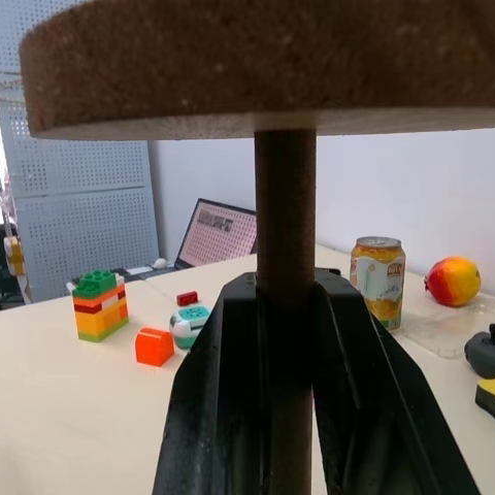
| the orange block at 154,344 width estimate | 41 millimetres. |
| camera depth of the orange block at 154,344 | 445 millimetres. |
